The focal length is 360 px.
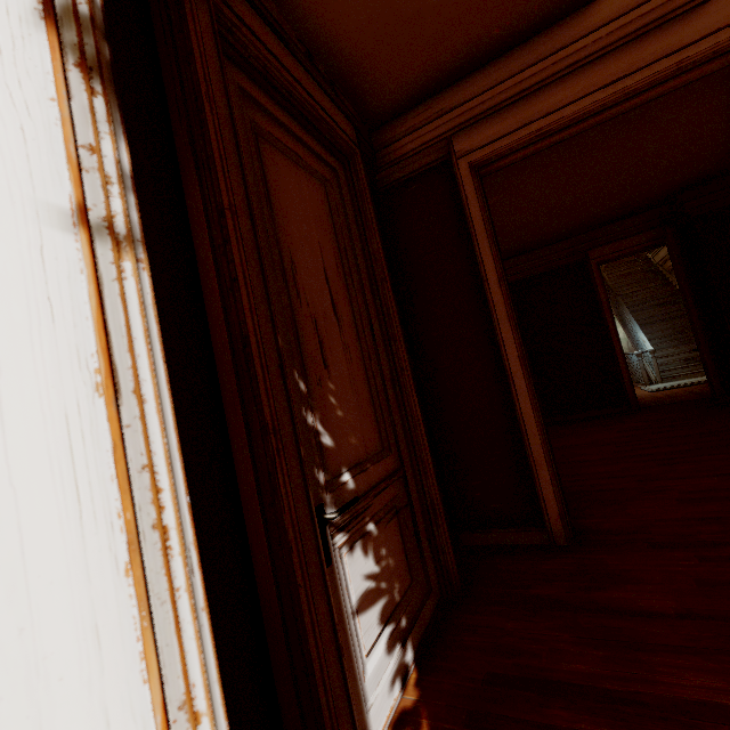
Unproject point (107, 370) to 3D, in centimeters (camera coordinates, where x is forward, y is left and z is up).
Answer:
(43, 30, -1)

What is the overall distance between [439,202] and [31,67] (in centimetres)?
319

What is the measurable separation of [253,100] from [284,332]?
1256mm

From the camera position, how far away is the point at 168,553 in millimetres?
442

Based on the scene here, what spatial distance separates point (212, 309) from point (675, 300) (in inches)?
604

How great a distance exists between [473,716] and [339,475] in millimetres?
1160

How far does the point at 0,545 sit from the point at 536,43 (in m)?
3.95

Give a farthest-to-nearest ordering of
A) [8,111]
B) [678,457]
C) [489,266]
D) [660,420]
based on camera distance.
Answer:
[660,420] → [678,457] → [489,266] → [8,111]

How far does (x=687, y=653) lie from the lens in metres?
1.65

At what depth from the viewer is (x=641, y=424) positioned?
607 cm

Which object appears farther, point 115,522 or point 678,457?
point 678,457

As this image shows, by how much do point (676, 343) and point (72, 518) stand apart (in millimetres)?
14211

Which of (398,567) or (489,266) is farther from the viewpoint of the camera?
(489,266)

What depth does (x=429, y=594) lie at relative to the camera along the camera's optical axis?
230 cm

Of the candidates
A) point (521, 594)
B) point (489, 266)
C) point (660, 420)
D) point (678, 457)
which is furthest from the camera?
point (660, 420)

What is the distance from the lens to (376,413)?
2355mm

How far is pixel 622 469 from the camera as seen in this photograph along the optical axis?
418cm

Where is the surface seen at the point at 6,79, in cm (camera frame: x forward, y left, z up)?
(44, 43, 34)

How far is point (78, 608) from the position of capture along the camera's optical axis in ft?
1.26

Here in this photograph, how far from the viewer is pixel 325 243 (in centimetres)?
228

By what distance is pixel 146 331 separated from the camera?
48 centimetres

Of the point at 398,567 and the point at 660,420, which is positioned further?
the point at 660,420

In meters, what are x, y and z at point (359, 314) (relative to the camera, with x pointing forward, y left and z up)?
(2.43, 0.03, 0.34)
